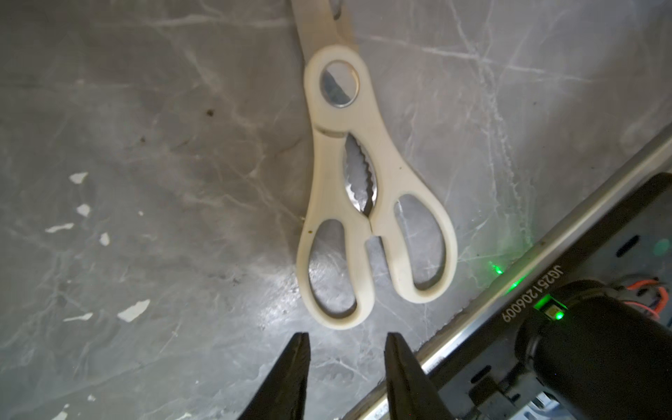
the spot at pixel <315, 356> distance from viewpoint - 14 centimetres
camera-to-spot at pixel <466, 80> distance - 11 centimetres
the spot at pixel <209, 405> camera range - 14 centimetres
